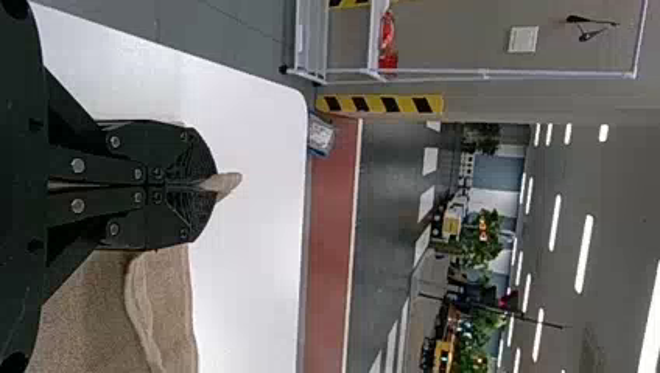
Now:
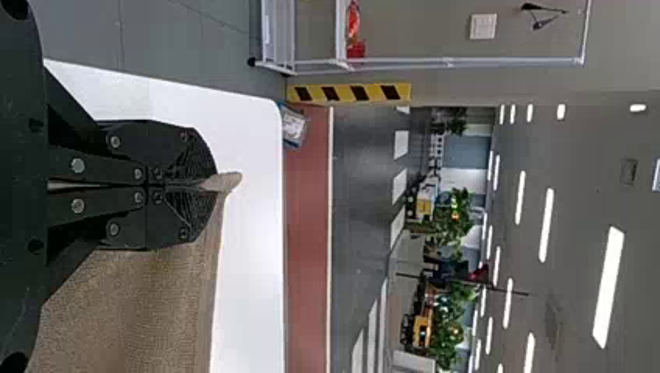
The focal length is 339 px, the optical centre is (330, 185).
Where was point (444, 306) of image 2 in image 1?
[468, 332]
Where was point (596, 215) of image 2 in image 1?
[643, 247]
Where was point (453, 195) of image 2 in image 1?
[482, 216]
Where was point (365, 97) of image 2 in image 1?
[395, 108]
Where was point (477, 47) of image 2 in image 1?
[515, 60]
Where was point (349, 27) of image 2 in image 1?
[383, 37]
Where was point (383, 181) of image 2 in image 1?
[410, 197]
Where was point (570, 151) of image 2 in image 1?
[613, 176]
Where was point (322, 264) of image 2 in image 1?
[343, 278]
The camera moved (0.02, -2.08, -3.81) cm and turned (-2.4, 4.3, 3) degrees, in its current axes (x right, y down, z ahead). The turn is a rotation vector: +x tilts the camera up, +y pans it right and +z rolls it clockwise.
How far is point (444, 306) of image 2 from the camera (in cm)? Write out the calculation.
In image 1: (468, 332)
Lens distortion: small
Without the rotation = (468, 332) rotated by (2.4, -4.3, -3) degrees = (444, 305)
Disparity in y = 305 − 306 = -1 px, too small to triangulate
Depth by eye ≈ 1180.3 cm
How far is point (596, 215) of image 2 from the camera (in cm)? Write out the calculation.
In image 1: (643, 247)
Lens distortion: small
Without the rotation = (643, 247) rotated by (2.4, -4.3, -3) degrees = (600, 214)
Disparity in x = 600 − 596 = 4 px, too small to triangulate
Depth by eye ≈ 387.3 cm
